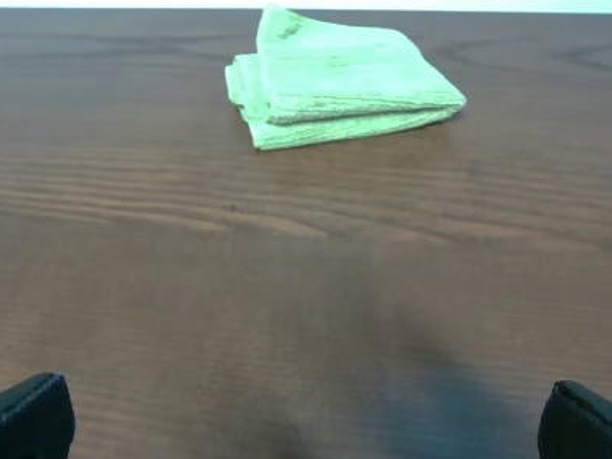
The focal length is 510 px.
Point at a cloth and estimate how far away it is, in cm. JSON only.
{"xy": [335, 81], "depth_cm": 37.8}
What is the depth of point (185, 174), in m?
0.360
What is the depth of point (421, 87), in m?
0.372
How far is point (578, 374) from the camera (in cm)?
24.1
